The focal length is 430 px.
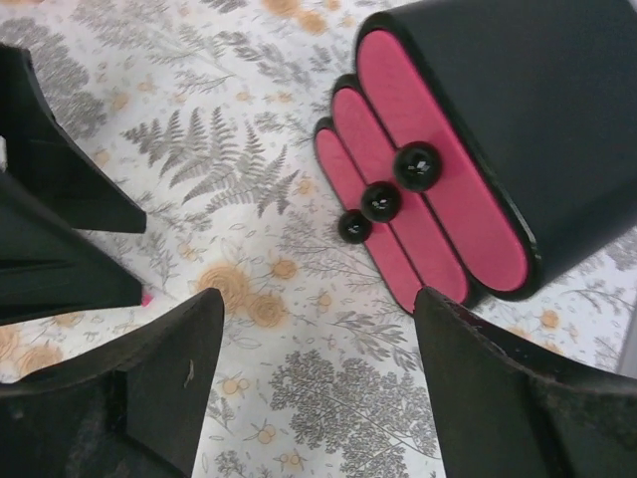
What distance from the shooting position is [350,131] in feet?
1.090

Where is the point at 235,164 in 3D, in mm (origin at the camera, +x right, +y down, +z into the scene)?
(-76, -68, 394)

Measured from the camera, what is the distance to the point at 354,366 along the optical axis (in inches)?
14.54

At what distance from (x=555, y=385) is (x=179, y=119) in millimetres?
391

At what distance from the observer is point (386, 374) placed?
374 mm

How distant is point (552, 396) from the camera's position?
60mm

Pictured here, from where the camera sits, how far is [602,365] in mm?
430

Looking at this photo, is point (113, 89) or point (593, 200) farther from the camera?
point (113, 89)

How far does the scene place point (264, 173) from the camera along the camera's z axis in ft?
1.309

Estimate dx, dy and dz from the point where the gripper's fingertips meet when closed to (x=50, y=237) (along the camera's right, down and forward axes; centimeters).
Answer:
(-10.9, -2.1, 2.5)

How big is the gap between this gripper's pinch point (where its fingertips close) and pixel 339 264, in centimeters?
24.4

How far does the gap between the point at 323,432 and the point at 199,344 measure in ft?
0.863

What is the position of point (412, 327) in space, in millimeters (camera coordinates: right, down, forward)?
(86, 80, 392)

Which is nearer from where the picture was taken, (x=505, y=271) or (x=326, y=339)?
(x=505, y=271)

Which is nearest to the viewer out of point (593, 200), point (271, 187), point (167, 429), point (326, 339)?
point (167, 429)

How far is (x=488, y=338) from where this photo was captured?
0.095 meters

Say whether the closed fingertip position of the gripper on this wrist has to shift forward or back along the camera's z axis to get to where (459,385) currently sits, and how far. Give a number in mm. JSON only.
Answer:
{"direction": "back", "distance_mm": 47}

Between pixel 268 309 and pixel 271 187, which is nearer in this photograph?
pixel 268 309

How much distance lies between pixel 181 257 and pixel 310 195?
0.128 meters

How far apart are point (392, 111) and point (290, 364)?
21.5cm

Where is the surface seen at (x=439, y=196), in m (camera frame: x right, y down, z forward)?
(0.076, -0.026, 0.270)

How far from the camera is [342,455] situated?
34.6 cm

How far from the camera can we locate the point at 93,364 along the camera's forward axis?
8.1 cm

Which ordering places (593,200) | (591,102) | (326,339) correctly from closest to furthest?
(593,200) < (591,102) < (326,339)

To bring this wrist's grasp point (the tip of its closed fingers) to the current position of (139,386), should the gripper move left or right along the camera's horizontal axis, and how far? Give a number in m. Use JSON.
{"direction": "left", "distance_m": 0.034}

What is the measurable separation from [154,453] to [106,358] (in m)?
0.023

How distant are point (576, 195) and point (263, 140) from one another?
26.8 centimetres
